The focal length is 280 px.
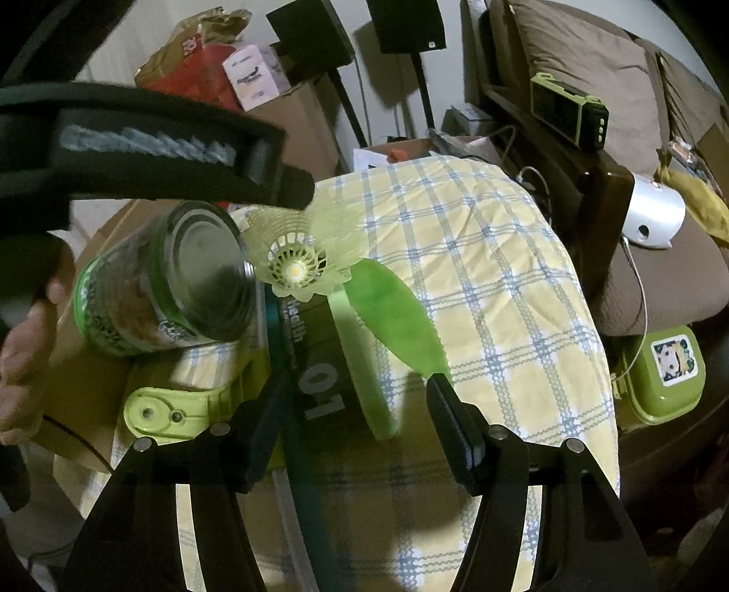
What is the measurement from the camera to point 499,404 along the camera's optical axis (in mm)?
118

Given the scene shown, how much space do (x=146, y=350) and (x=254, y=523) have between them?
0.141 m

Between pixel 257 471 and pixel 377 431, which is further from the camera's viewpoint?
pixel 377 431

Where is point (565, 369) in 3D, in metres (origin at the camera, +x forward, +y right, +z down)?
(0.114, 0.109, 0.036)

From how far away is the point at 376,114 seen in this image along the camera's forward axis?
0.825m

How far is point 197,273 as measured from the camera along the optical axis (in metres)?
0.150

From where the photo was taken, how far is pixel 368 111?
32.06 inches

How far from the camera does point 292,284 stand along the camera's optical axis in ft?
0.511

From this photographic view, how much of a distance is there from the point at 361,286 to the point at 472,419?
12.2 cm

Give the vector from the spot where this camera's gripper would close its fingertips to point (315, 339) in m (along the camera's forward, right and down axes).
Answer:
(0.012, -0.023, -0.017)

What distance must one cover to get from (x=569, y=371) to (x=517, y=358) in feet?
0.104

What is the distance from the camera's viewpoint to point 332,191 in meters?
0.280

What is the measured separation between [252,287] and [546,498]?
221mm

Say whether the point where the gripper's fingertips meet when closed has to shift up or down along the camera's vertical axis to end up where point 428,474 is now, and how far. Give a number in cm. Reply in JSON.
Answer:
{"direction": "down", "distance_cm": 4.2}

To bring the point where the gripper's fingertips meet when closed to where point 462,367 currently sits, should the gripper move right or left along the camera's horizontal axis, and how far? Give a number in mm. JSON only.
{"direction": "right", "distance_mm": 53}

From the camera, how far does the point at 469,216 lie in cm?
19.9

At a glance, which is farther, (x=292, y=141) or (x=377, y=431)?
(x=292, y=141)

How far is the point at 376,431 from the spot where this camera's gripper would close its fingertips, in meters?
0.027

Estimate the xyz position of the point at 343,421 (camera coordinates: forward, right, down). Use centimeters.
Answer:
(11.1, -0.6, 5.1)

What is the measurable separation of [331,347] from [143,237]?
13.2 cm

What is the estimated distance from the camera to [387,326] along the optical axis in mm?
163

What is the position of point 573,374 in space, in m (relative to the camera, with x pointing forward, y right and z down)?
(0.111, 0.113, 0.038)

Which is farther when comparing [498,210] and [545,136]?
[545,136]

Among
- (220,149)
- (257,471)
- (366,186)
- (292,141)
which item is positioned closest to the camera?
(220,149)

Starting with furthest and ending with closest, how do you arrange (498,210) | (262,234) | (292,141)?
(292,141)
(498,210)
(262,234)

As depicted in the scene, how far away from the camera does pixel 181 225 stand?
0.458 ft

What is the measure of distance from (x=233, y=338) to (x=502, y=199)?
0.239m
